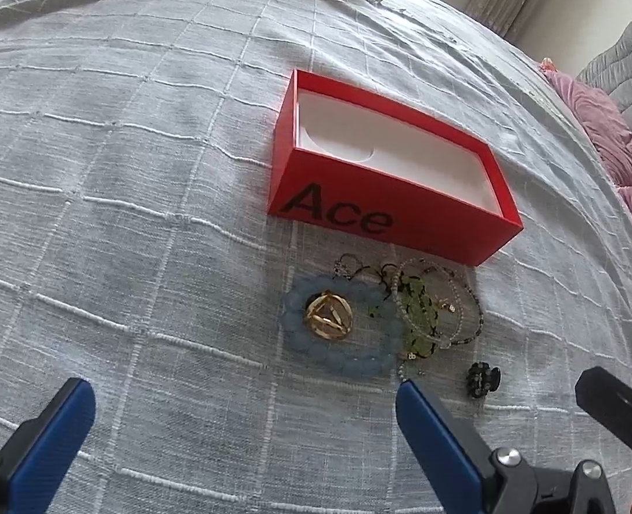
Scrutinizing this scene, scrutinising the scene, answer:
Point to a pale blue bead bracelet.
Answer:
(339,360)

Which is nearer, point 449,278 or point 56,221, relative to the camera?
point 56,221

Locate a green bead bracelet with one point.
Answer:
(421,316)

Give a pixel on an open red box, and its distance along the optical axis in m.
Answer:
(380, 205), 0.212 m

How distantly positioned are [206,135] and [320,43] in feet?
0.995

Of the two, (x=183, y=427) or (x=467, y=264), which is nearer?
(x=183, y=427)

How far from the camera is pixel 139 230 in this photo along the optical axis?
6.94 inches

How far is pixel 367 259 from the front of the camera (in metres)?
0.225

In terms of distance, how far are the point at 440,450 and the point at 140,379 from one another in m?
0.122

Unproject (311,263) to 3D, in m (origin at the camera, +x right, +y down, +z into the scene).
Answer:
(-0.003, 0.004, 0.207)

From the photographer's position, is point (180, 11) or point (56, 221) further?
point (180, 11)

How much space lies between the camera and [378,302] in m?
0.208

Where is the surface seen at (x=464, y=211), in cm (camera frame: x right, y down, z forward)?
(9.6, -3.0, 21.5)

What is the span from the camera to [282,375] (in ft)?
0.528

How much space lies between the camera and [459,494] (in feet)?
0.223

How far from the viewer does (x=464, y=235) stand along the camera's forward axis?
9.19 inches

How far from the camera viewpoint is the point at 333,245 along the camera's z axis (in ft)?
0.725

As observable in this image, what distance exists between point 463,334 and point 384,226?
0.289 feet

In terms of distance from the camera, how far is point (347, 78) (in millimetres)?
374

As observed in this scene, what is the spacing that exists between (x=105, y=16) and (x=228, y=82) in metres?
0.243
